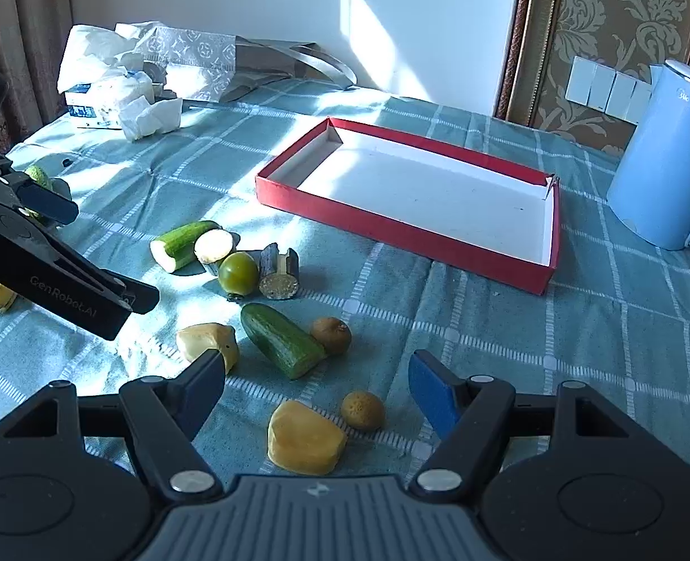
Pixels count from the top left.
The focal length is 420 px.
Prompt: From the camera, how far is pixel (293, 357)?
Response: 28.3cm.

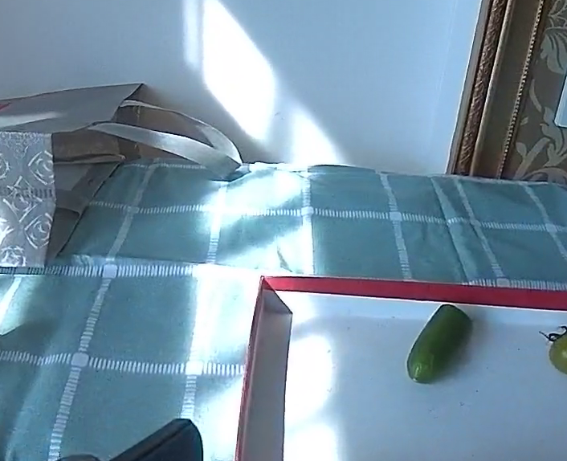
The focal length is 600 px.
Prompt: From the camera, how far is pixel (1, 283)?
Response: 50.5cm.

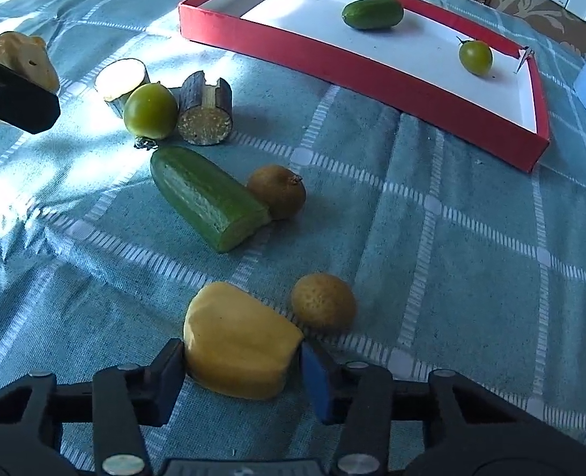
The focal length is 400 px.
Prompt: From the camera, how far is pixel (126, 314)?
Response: 17.5cm.

